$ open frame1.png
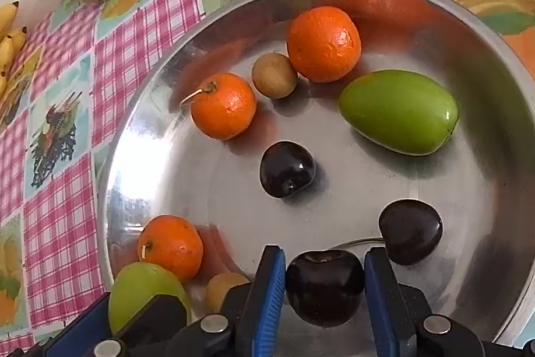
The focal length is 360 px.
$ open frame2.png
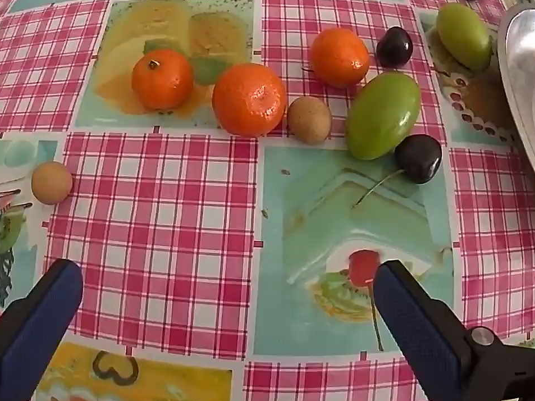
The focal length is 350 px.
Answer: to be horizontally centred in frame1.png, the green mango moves left.
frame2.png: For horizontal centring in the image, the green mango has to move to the left.
